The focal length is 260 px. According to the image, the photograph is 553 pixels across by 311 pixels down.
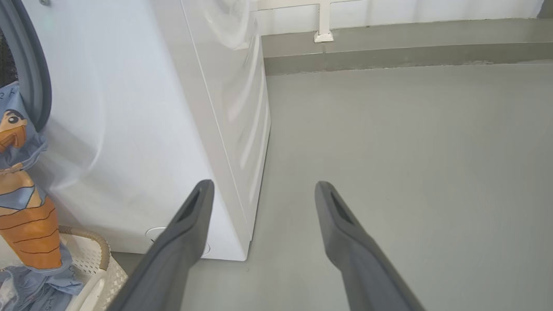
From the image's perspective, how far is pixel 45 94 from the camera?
23.6cm

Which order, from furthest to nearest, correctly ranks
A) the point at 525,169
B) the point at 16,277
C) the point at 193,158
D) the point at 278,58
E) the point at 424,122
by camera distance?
1. the point at 278,58
2. the point at 424,122
3. the point at 525,169
4. the point at 16,277
5. the point at 193,158

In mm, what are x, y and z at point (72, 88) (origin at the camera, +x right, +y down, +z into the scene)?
(-196, -64, 224)

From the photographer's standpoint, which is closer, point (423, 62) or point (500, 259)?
point (500, 259)

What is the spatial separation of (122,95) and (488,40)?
38.21 inches

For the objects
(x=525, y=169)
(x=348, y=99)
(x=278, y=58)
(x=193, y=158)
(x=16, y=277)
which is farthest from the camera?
(x=278, y=58)

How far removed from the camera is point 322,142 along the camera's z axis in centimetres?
62.0

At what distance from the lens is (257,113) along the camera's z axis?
0.49 m

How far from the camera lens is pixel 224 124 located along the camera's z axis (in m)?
0.30

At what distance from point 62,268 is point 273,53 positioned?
2.552ft

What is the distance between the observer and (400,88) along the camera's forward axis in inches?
28.77

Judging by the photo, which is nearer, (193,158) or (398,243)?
(193,158)

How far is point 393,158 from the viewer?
1.840ft

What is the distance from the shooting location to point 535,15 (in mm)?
832

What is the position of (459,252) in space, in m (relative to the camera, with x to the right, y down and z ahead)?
(0.287, 0.152, 0.414)

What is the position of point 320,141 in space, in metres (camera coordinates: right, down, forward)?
(0.107, -0.033, 0.623)

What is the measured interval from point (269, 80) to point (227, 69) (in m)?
0.56

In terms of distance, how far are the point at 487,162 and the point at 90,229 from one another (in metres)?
0.75

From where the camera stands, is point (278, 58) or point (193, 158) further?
point (278, 58)

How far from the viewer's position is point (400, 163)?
0.55 m

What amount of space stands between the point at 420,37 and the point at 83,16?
2.991 feet

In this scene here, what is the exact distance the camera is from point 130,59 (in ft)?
0.58

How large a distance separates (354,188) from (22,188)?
1.748 feet
